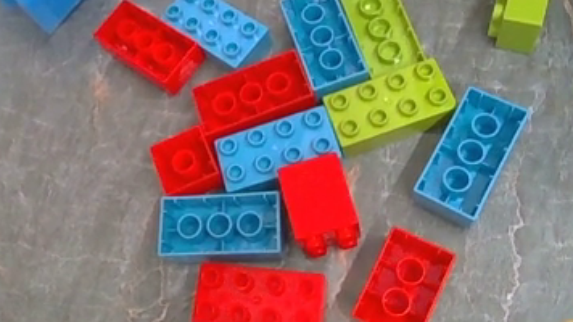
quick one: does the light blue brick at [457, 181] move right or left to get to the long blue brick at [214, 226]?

left

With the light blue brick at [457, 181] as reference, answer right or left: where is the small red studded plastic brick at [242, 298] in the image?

left

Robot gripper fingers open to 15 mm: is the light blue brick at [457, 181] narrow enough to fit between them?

no

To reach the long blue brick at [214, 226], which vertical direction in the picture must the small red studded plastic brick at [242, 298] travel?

up

